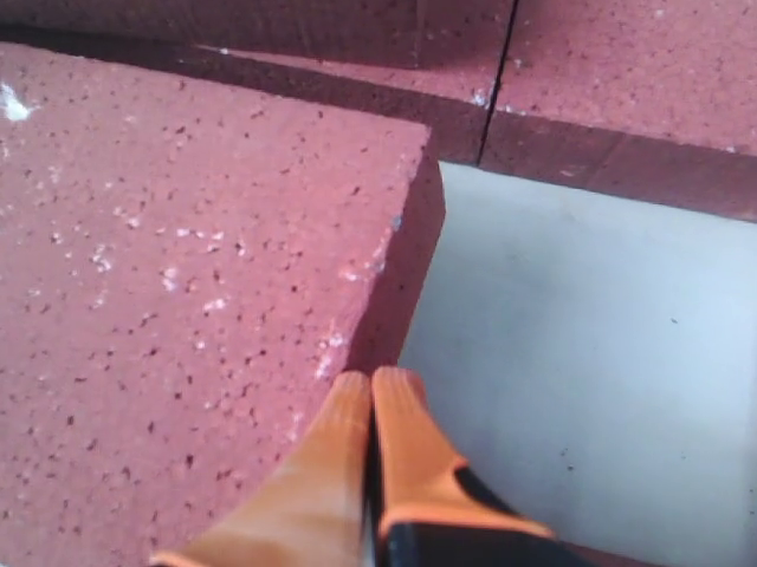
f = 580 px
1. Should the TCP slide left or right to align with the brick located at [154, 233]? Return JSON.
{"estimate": "left"}
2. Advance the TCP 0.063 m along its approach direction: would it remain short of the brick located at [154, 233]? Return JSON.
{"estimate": false}
